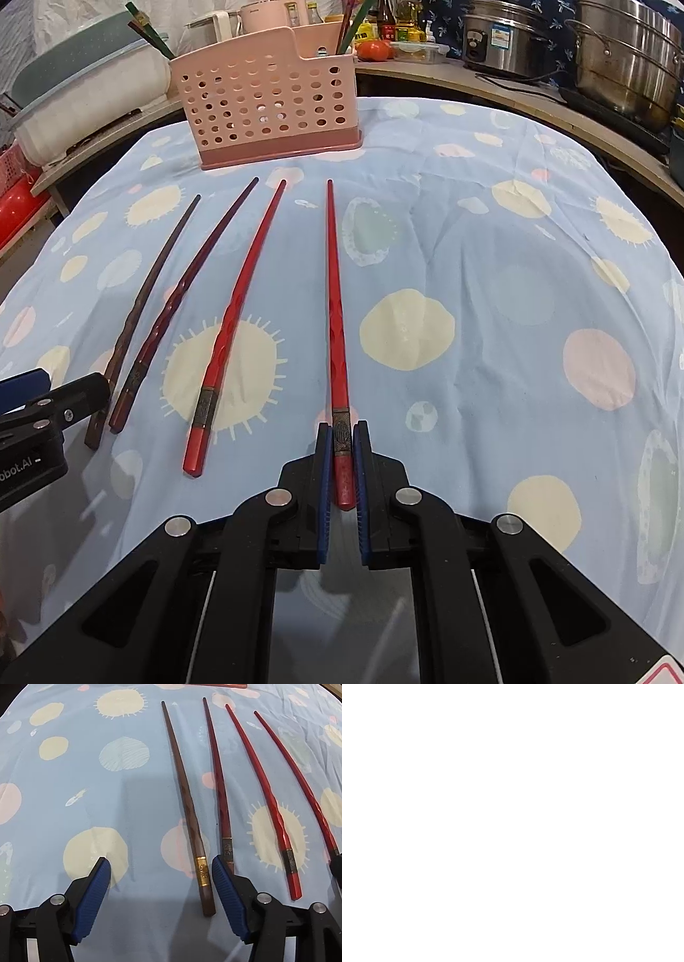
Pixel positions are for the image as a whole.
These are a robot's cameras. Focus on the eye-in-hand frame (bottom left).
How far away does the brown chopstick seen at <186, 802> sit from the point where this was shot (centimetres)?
15.9 cm.
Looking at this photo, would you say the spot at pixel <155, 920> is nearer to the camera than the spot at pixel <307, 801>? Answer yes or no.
Yes.
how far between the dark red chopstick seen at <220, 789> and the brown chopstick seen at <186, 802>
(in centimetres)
3.3 cm.
